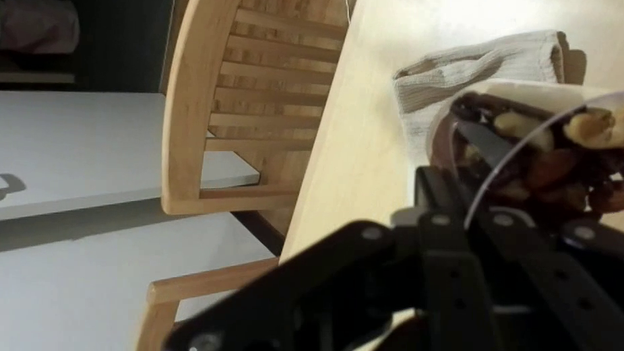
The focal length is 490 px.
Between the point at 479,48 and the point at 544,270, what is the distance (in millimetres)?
433

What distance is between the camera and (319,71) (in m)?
0.91

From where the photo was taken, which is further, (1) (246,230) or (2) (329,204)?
(1) (246,230)

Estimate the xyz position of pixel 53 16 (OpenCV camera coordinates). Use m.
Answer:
(-1.747, -1.087, 3.501)

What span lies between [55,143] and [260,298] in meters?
2.11

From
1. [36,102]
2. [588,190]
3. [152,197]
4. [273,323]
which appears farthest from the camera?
[36,102]

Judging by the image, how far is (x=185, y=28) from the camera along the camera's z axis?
747 mm

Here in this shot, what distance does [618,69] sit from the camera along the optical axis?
0.41 meters

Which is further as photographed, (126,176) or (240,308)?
(126,176)

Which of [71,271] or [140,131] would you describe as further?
[140,131]

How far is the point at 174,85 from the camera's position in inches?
30.87

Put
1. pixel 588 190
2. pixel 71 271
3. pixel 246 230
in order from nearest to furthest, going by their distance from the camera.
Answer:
pixel 588 190 → pixel 71 271 → pixel 246 230

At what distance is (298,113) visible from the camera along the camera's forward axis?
953 millimetres

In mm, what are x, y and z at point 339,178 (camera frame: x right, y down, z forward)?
(39, 4, 696)

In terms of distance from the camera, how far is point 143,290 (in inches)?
63.34

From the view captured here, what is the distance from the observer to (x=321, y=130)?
2.332 ft

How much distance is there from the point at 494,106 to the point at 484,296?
95 millimetres

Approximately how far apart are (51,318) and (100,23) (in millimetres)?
2525

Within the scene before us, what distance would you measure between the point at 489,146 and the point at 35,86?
406.9 cm

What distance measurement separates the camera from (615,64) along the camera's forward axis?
0.41 meters

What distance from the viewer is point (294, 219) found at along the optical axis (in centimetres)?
77.9

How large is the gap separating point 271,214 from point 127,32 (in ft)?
5.51

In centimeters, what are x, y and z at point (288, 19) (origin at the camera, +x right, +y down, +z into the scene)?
(-3.9, -25.9, 81.9)
